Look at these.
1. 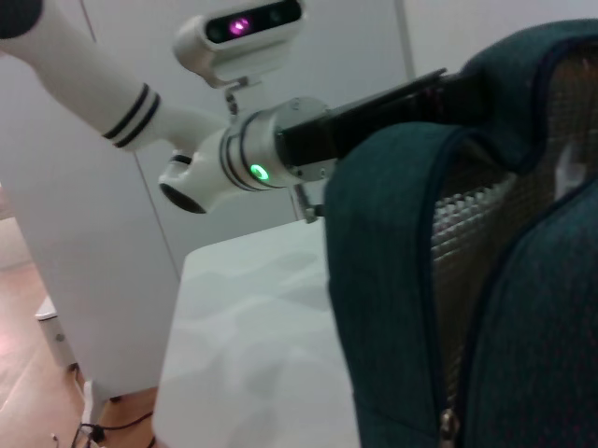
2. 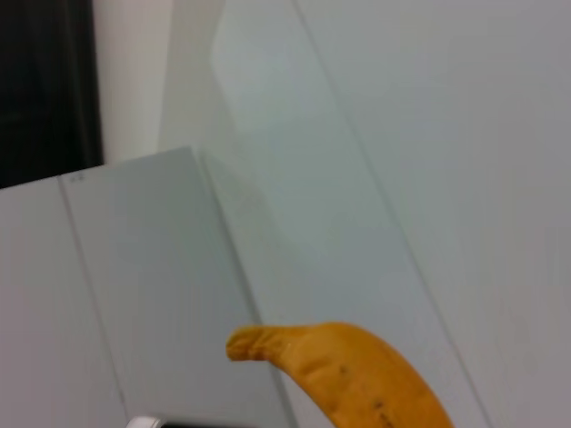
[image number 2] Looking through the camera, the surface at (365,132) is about 69 centimetres away.
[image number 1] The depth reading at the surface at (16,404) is 196 centimetres.
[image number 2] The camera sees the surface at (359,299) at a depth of 83 centimetres.
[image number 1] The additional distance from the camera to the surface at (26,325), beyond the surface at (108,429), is 98 centimetres.
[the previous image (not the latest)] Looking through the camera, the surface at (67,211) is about 150 centimetres away.
